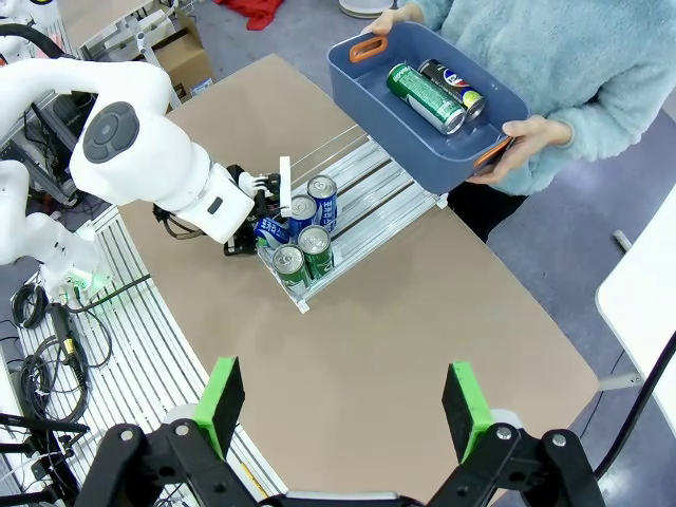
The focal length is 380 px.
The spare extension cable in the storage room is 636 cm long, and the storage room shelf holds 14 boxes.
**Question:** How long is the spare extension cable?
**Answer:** The spare extension cable is 636 cm long.

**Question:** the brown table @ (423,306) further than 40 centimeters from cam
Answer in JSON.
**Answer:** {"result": true}

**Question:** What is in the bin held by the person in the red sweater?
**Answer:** The person's fuzzy sweater is light blue, not red, and the bin they hold has two drink cans in it.

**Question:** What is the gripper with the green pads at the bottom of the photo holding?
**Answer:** Nothing

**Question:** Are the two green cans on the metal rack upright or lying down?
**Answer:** Upright

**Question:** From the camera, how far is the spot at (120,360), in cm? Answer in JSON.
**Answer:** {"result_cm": 82.4}

